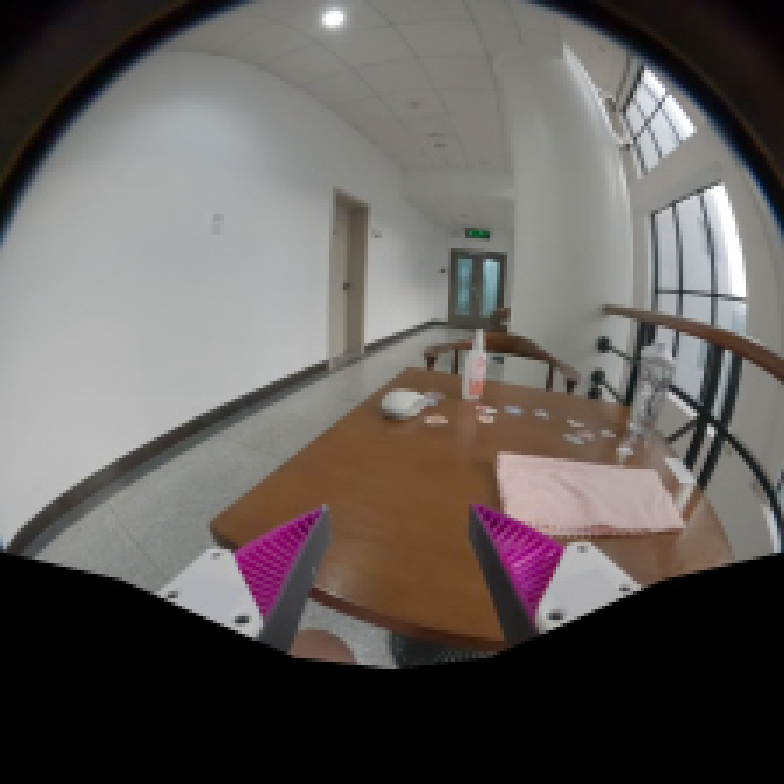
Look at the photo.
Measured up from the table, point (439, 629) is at 0.000 metres.
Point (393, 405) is 0.028 metres above the table.
